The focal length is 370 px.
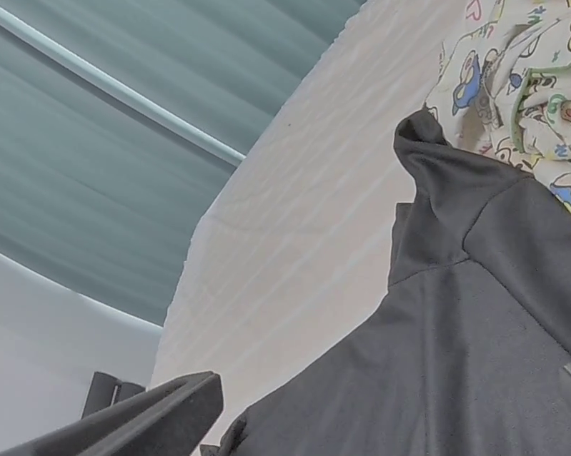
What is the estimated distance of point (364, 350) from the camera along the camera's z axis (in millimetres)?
311

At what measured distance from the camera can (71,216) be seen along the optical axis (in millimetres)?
2024

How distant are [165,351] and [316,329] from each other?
85.7 cm

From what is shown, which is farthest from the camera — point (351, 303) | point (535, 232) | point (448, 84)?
point (351, 303)

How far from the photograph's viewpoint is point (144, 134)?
1.68 metres

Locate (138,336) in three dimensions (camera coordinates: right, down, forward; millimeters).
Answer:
(-1051, 760, 2595)

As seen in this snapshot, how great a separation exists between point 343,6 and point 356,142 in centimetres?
100.4

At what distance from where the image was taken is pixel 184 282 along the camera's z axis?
51.80 inches

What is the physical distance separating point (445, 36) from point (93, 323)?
2.69 meters

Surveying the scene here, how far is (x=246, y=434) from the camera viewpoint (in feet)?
1.43

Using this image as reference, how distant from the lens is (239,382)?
0.54 meters

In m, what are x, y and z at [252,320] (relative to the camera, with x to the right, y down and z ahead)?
(-0.054, 0.147, 0.595)

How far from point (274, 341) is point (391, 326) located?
238 millimetres

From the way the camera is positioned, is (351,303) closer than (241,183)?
Yes

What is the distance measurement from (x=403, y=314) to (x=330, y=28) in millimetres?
1327

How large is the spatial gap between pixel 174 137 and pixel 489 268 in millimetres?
1667

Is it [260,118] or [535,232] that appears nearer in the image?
[535,232]

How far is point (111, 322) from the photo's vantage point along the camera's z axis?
252.8cm

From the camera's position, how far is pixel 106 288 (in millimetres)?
2429

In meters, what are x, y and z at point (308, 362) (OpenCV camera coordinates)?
(0.021, 0.146, 0.395)

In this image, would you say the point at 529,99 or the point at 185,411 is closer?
the point at 185,411

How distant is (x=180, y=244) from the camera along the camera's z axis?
6.967ft

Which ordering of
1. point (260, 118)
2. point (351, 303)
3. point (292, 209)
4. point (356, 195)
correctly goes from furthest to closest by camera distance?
point (260, 118) → point (292, 209) → point (356, 195) → point (351, 303)
